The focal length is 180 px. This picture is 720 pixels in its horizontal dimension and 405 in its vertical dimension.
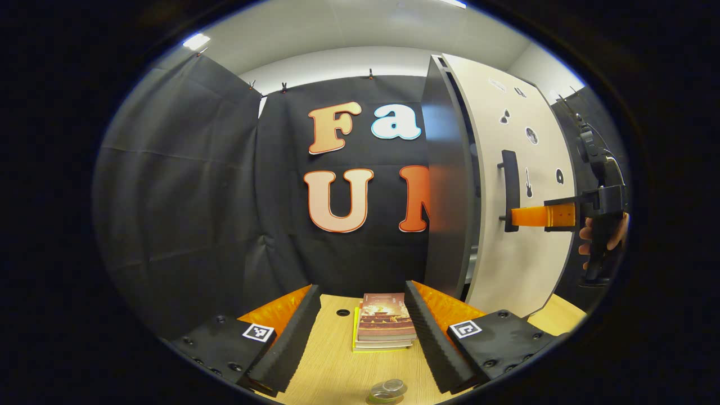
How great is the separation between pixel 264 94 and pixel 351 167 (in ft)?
3.02

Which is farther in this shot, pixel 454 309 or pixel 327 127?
pixel 327 127

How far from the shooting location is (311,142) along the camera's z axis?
0.81m

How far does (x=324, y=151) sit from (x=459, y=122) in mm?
638

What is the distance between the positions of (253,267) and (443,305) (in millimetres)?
843

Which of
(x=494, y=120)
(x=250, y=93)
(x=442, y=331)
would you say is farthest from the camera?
(x=250, y=93)

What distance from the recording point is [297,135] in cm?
82.5

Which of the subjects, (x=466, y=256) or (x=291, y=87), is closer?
(x=466, y=256)

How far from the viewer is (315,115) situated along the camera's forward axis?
0.81 metres

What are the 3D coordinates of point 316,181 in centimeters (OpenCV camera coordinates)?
(-19.3, -12.1, 79.5)

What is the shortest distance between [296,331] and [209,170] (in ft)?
2.48

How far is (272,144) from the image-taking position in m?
0.82

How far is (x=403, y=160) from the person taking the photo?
0.73 m

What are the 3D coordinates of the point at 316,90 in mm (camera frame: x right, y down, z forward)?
(-249, -766, 831)

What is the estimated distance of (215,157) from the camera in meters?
0.55

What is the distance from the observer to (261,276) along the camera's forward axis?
0.71m

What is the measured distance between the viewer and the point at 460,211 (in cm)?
32.7
